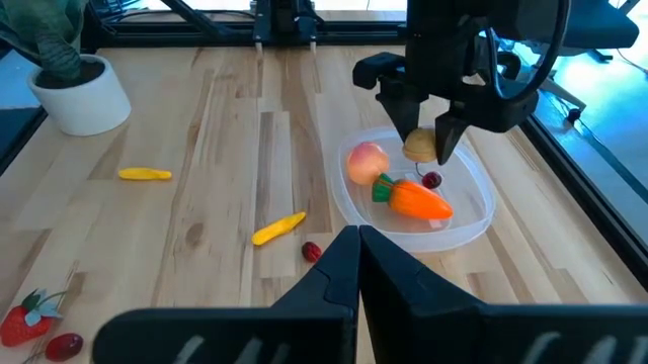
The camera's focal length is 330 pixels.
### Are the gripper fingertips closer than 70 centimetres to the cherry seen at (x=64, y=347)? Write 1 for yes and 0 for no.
1

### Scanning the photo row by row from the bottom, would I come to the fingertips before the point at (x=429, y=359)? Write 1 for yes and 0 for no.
0.

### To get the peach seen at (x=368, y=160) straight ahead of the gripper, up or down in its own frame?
You'd move down.

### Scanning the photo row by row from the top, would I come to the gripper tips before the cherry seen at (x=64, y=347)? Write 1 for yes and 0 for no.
1.

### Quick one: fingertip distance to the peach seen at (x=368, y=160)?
29.8 centimetres, roughly.

